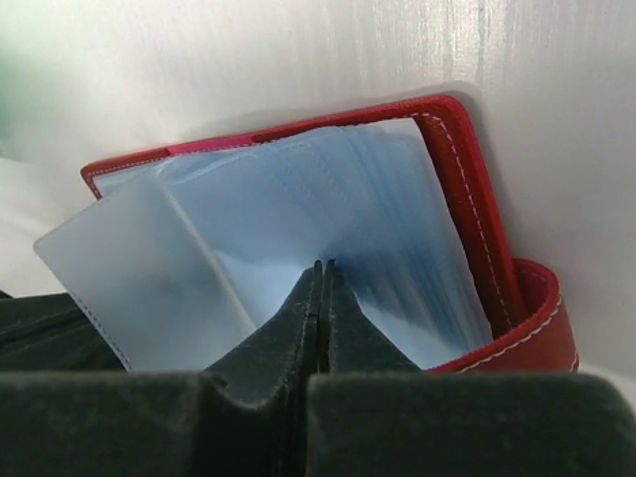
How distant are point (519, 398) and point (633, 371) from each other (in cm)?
10.6

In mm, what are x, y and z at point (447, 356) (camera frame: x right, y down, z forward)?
(35, 32, 144)

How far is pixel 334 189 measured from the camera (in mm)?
133

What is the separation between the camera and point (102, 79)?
16.9 centimetres

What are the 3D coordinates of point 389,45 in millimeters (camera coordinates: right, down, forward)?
(14, -39, 105)

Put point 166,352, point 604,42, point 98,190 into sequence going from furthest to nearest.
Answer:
1. point 98,190
2. point 166,352
3. point 604,42

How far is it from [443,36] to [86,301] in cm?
12.5

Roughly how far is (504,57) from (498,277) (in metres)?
0.05

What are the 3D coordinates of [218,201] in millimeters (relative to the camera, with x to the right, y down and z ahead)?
(-30, -11, 164)

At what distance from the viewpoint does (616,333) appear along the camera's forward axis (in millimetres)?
115

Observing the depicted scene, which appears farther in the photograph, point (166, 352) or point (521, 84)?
point (166, 352)

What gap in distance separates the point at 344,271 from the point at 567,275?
0.06 meters

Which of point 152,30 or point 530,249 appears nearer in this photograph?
point 530,249

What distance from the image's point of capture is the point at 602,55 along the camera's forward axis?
83 mm

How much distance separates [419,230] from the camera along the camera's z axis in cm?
12.5

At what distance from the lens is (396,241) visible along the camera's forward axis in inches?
5.16

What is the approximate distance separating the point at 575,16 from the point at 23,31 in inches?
6.83

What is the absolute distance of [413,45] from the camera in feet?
0.33

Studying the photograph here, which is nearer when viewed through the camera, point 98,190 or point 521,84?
point 521,84

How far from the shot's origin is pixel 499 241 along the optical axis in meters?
0.12

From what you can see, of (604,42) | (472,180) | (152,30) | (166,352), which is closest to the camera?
(604,42)

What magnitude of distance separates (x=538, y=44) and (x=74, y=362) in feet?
0.48

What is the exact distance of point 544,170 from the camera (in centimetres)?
10.2
